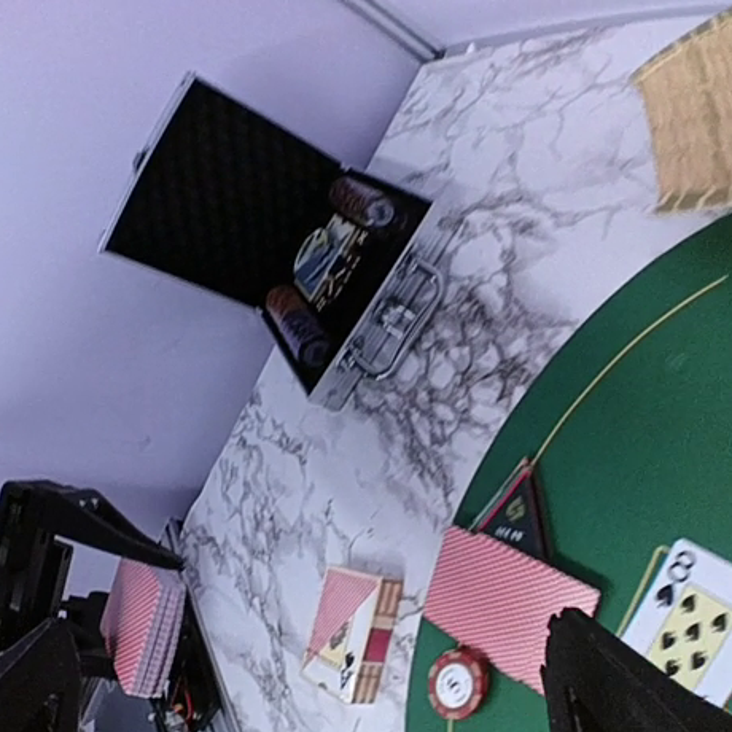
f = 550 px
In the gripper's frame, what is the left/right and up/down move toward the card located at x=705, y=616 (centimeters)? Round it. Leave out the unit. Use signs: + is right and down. [+18, +9]
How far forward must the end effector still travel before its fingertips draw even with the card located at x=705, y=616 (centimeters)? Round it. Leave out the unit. 6
